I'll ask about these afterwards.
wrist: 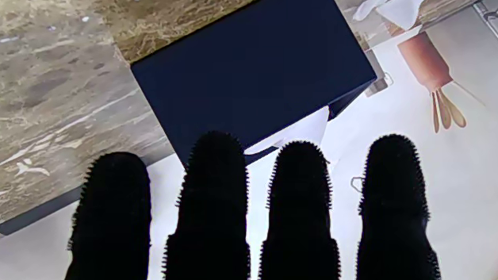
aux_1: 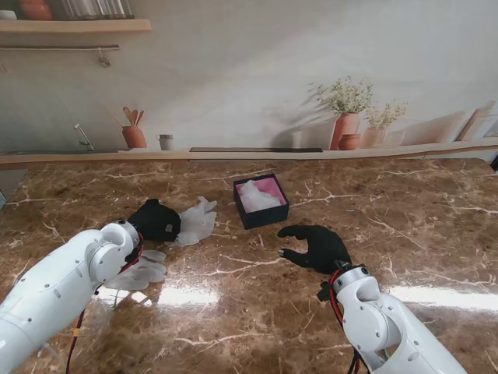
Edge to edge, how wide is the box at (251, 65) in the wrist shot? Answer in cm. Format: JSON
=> {"answer_cm": 7.4}
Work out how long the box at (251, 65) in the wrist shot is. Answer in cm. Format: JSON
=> {"answer_cm": 12.5}
